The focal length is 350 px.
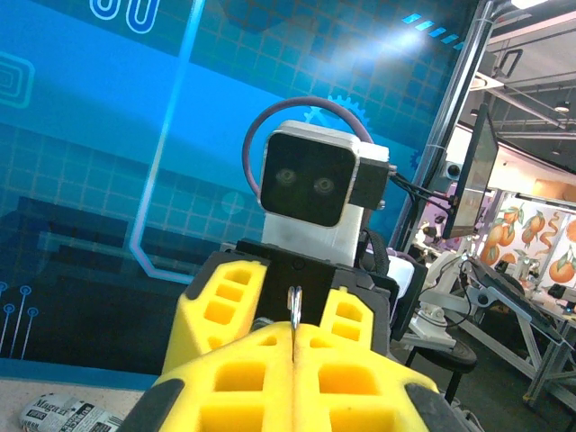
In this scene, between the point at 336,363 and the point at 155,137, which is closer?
the point at 336,363

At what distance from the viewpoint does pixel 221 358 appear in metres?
0.072

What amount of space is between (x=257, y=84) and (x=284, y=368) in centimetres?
62.3

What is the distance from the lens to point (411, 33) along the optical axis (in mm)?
679

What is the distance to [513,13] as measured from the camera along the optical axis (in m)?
0.680

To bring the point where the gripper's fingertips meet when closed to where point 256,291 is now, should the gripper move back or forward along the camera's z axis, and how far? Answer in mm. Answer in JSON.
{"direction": "forward", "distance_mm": 50}

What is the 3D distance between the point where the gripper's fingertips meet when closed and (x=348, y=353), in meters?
0.023

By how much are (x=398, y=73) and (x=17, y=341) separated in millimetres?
877

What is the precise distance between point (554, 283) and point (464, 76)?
3612 millimetres

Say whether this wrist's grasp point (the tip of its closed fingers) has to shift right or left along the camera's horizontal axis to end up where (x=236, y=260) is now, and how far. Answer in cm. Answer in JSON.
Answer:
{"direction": "left", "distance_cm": 2.5}

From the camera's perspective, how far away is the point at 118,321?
2.190ft

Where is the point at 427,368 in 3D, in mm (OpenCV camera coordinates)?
(1012, 1106, 2514)

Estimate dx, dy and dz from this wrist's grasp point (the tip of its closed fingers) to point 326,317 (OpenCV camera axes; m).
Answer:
(0.014, 0.005, 0.044)

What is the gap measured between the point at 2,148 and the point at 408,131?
73.2cm

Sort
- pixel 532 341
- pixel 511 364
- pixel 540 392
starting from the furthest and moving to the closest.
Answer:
pixel 511 364, pixel 532 341, pixel 540 392

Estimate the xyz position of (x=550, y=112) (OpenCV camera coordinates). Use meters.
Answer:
(3.162, -1.246, 4.176)

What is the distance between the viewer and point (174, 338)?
0.124 m

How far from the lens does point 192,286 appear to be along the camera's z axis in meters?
0.137

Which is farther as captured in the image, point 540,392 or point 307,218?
point 540,392

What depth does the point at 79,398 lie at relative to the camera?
592mm

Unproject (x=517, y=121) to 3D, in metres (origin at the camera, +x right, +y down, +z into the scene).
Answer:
(2.976, -1.222, 4.486)

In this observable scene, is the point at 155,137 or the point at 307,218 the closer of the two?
the point at 307,218

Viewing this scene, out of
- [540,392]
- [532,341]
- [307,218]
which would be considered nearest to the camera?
[307,218]

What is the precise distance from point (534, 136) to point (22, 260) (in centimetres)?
538.7

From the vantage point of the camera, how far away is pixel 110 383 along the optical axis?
654 millimetres

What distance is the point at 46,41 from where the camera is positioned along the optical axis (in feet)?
1.759

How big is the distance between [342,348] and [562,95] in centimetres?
532.3
